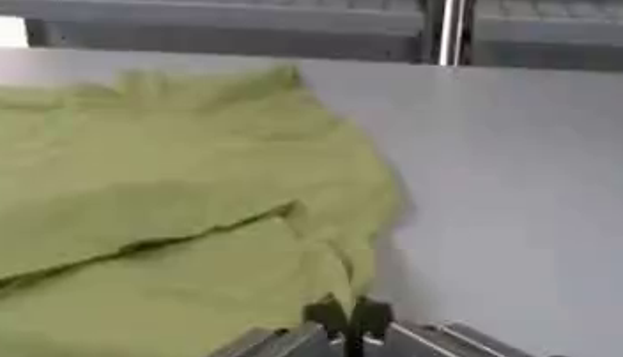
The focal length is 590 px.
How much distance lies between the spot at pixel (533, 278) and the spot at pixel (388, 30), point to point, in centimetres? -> I'd say 77.8 centimetres.
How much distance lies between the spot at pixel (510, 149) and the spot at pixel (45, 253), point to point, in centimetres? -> I'd say 29.5 centimetres.
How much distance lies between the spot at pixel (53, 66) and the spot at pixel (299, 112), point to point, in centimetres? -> I'd say 25.5 centimetres.
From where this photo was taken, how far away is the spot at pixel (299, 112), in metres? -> Around 0.442 metres.
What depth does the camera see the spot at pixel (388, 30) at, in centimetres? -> Looks like 99.9 centimetres.
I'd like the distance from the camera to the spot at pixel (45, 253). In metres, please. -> It's about 0.286 metres away.
